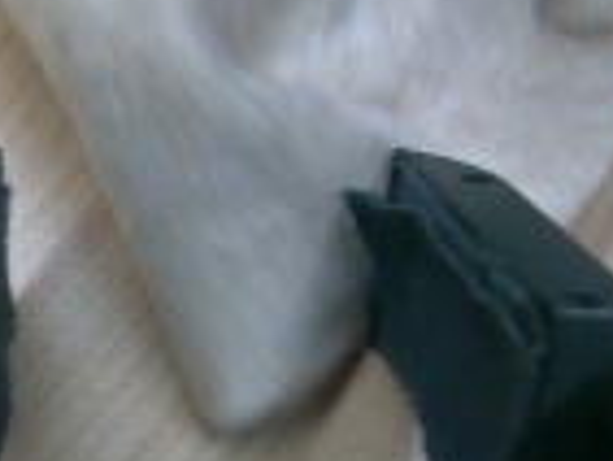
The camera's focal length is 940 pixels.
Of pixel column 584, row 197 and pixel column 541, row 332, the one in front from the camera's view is pixel column 541, row 332.
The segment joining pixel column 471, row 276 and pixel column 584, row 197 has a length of 4.3 cm.
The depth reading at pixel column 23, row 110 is 11.8 cm.
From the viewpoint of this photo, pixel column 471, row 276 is 8.0 cm away.
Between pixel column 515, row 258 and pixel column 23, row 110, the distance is 6.9 cm.
